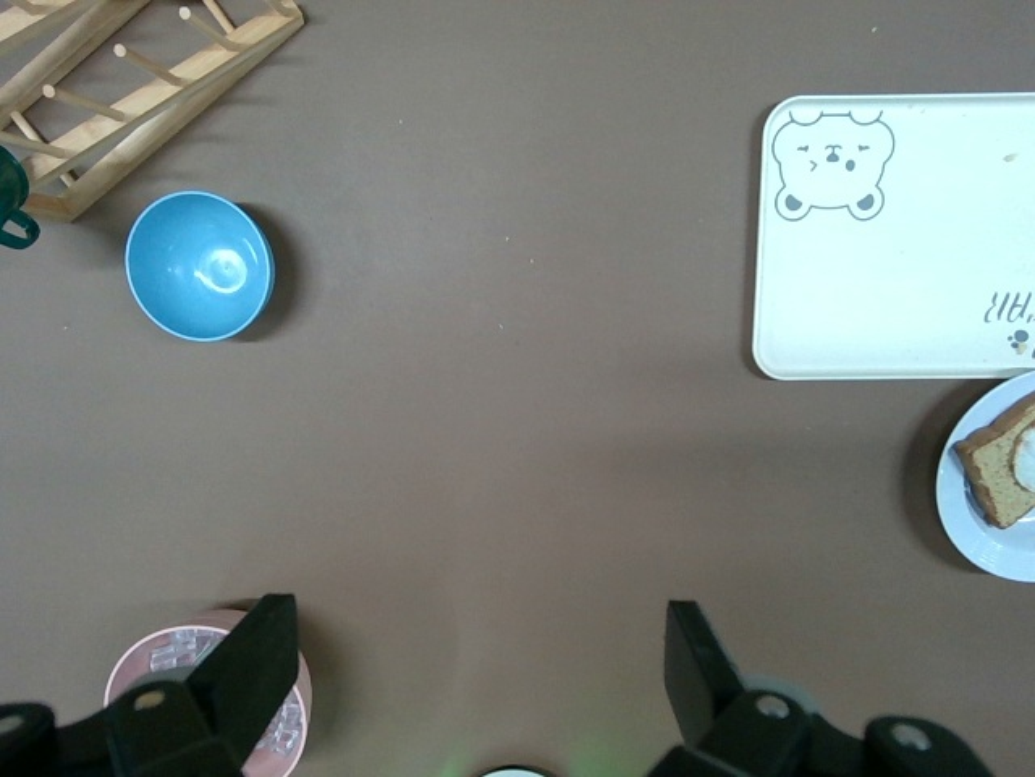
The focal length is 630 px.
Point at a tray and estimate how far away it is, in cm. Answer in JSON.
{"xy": [896, 198], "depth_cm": 59.8}
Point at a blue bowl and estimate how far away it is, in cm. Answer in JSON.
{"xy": [199, 258], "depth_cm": 60.5}
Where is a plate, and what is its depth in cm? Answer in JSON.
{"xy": [1005, 551], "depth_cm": 63.4}
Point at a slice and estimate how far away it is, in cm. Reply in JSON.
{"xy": [996, 452], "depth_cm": 60.4}
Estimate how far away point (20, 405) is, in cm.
64.7
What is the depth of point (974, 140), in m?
0.587
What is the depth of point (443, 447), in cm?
64.8
